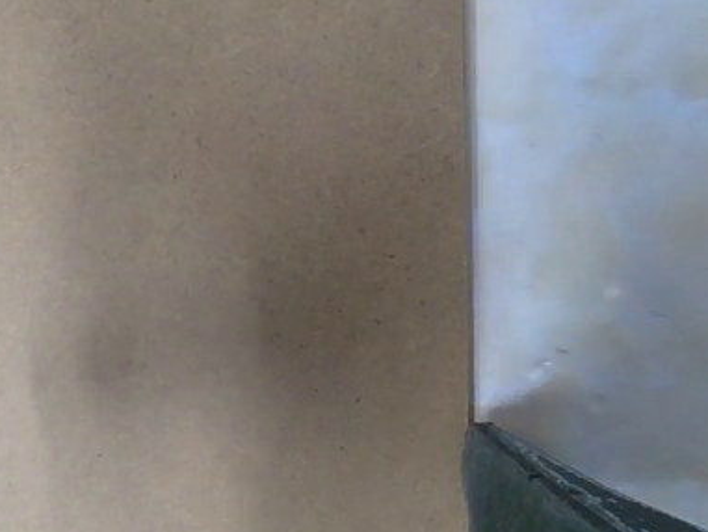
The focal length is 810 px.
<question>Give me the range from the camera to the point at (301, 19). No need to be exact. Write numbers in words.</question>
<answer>Six inches.</answer>
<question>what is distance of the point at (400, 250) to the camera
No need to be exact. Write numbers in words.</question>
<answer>Six inches.</answer>
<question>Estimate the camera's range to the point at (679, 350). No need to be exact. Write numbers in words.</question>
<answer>Five inches.</answer>
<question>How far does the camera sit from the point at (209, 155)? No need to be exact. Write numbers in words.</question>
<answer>Six inches.</answer>
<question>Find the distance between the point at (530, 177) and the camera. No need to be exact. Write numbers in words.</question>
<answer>Five inches.</answer>
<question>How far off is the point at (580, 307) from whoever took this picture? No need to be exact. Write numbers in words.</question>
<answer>Five inches.</answer>
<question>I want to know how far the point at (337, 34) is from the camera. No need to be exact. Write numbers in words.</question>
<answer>Six inches.</answer>
